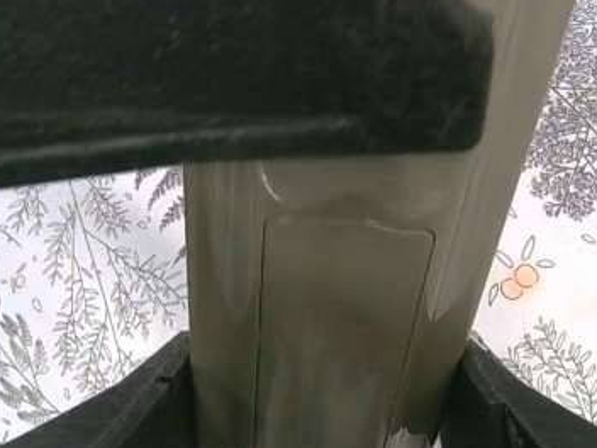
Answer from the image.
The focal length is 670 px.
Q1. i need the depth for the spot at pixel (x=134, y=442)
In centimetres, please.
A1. 9 centimetres

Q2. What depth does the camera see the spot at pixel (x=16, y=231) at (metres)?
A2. 0.35 metres

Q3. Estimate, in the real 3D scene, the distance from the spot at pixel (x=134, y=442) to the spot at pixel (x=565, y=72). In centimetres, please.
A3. 25 centimetres

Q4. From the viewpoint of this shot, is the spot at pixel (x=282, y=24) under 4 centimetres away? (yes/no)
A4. no

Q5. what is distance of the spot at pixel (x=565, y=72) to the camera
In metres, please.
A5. 0.28 metres

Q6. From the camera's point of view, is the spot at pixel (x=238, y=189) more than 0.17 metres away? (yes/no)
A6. no

